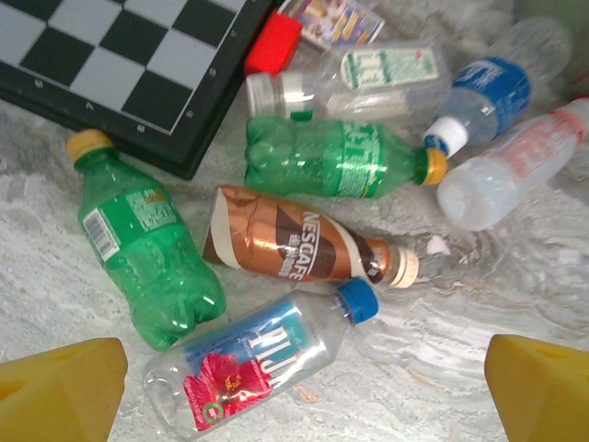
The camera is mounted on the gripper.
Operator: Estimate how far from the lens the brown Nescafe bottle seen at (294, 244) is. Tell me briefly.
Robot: The depth is 24.4 cm.
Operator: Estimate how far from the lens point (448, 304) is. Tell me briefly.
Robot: The depth is 31.1 cm.
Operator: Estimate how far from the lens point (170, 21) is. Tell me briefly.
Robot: The depth is 28.3 cm.
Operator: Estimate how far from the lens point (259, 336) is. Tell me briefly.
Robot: The depth is 23.2 cm.
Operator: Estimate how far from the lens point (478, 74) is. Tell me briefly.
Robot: The depth is 29.7 cm.
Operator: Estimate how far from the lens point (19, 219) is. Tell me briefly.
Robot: The depth is 27.5 cm.
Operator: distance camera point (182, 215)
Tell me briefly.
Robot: 29.4 cm, roughly.
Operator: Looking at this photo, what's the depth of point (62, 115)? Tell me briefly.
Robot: Somewhere near 26.1 cm.
